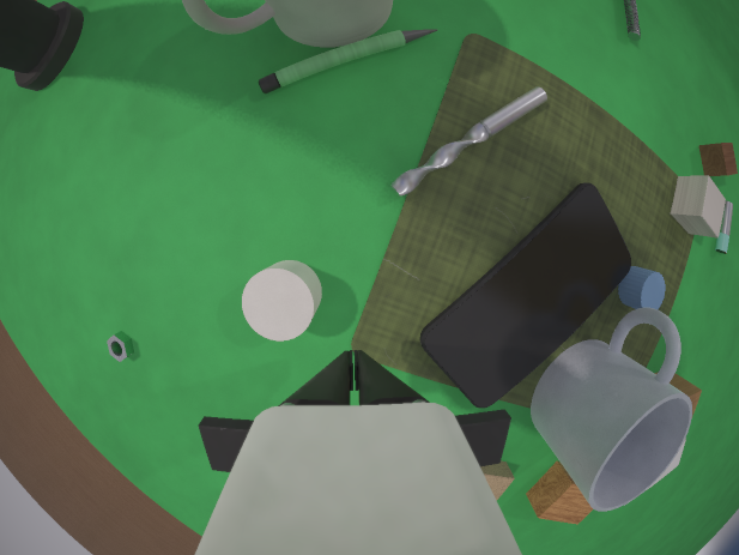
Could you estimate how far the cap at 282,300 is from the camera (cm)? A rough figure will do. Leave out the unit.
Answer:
16
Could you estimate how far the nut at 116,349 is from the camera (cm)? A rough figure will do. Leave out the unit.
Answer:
19
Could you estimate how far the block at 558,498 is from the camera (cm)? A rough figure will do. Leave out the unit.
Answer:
19
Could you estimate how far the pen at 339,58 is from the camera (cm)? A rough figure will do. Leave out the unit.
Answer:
16
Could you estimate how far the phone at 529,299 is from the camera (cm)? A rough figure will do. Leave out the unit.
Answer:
18
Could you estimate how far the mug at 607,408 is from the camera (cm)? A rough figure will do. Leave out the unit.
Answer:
13
